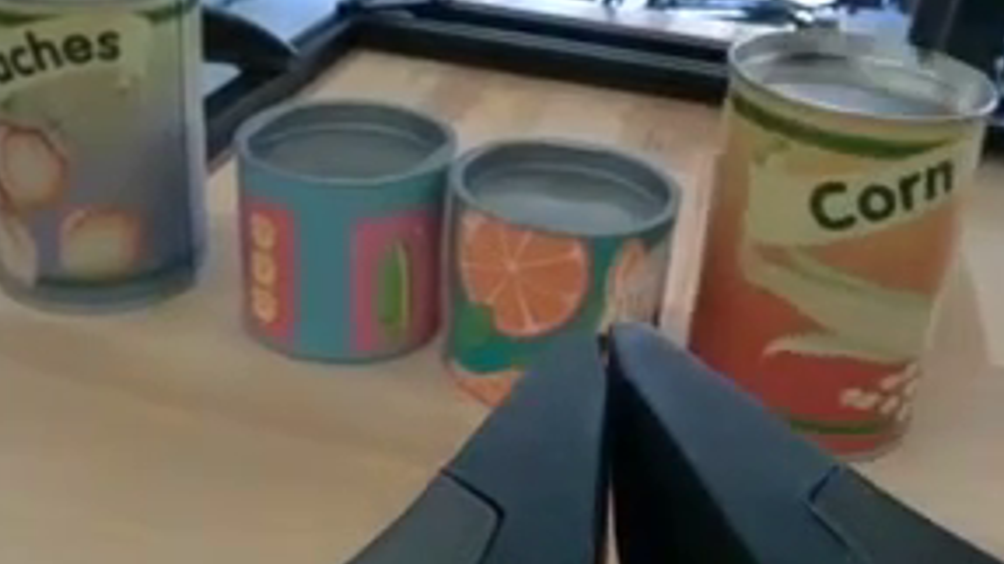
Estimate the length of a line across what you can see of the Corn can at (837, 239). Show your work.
Physical size ≈ 5.9 cm
Edges: (709, 204), (946, 269)
Apparent size = sqrt((946 - 709)^2 + (269 - 204)^2) = 246 px
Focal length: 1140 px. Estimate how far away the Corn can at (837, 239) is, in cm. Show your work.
Depth = focal length * physical size / apparent size = 1140 * 5.9 / 246 = 27.3 cm
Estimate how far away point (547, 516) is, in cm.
6.8
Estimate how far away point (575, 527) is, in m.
0.07
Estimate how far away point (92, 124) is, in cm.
31.5
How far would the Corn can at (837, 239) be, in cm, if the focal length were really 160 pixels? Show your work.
Depth = focal length * physical size / apparent size = 160 * 5.9 / 246 = 3.8 cm
